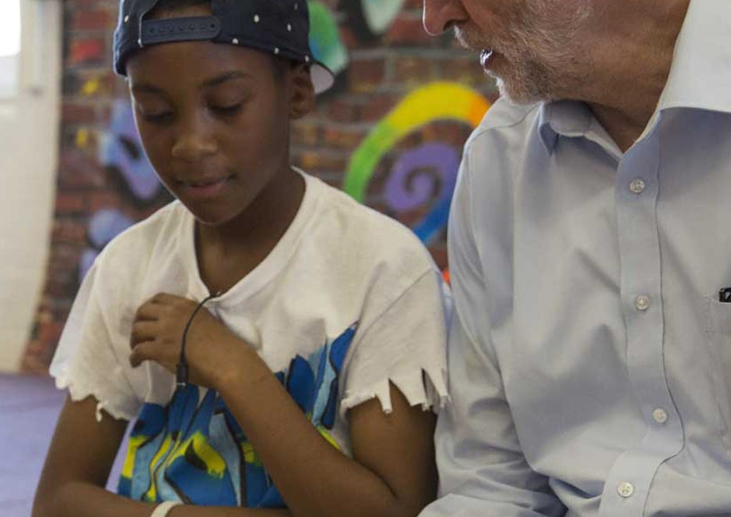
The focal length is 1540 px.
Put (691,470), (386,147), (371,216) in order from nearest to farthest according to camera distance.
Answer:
(691,470), (371,216), (386,147)

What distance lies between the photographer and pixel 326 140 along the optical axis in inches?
159

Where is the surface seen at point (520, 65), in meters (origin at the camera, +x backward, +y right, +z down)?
(-1.40, 0.14, -0.17)

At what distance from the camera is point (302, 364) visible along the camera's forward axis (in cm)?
156

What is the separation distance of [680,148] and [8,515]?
175 cm

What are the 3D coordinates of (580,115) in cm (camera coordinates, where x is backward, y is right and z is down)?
(-144, 20, -13)

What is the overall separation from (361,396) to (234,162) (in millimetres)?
263

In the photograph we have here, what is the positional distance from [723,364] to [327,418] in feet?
1.36

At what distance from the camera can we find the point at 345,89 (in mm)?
4019

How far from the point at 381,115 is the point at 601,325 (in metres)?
2.62

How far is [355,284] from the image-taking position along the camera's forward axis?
1.58 meters

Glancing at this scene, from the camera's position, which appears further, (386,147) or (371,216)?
(386,147)

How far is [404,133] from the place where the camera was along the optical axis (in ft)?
12.9

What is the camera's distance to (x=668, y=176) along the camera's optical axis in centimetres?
137

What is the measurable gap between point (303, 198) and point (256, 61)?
17cm

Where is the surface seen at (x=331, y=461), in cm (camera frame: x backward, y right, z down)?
(-146, -3, 19)

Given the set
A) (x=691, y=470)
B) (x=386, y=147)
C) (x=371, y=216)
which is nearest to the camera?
(x=691, y=470)

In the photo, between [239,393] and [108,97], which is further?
[108,97]

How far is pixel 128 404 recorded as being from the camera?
1633mm

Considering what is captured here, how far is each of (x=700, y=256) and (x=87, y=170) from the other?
3.26 meters

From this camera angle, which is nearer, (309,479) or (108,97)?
(309,479)

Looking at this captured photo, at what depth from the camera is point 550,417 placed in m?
1.43

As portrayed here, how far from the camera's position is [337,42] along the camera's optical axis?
13.2ft
